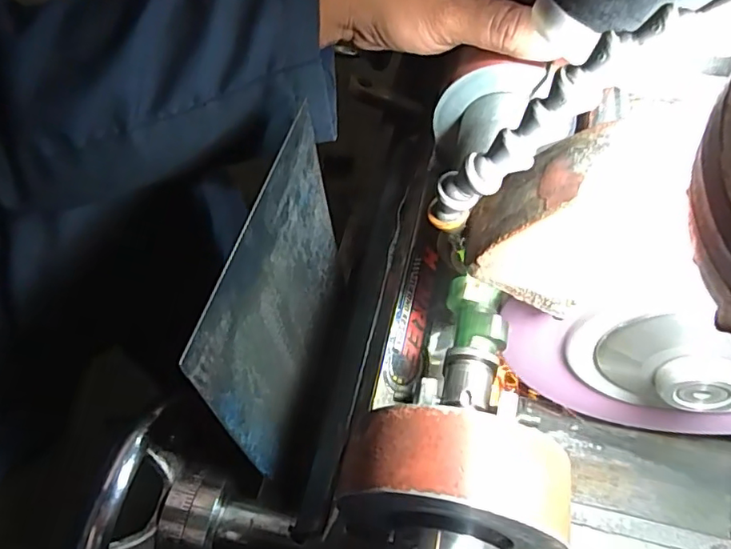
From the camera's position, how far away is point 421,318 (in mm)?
291

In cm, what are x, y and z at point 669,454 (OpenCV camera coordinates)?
(17.2, 10.2, 31.3)

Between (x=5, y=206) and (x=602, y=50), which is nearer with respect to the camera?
(x=602, y=50)

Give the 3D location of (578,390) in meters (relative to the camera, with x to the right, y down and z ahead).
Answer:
(0.107, 0.058, 0.278)

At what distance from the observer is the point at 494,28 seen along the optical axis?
283mm

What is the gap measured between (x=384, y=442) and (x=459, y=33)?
0.218m

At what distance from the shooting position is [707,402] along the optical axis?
0.743ft

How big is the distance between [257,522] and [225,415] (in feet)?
0.335

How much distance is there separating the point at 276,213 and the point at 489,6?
153 mm

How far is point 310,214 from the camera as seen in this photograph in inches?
13.76

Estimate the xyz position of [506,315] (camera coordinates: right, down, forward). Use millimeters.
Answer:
(62, 18, 244)

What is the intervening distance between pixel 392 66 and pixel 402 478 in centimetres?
59.2

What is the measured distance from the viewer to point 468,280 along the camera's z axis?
9.94 inches

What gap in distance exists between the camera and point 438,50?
310 millimetres

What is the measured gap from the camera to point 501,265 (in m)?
0.202

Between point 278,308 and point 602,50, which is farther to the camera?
point 278,308

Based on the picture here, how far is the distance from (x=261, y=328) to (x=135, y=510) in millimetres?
169

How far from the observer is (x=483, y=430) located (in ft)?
0.585

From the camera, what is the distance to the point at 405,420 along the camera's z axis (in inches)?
7.36

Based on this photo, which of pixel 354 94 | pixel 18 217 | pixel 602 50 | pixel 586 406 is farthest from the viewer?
pixel 354 94

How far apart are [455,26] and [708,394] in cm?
21.2

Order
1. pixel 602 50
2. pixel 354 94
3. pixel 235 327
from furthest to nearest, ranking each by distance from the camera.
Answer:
pixel 354 94
pixel 235 327
pixel 602 50

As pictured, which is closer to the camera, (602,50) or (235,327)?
(602,50)
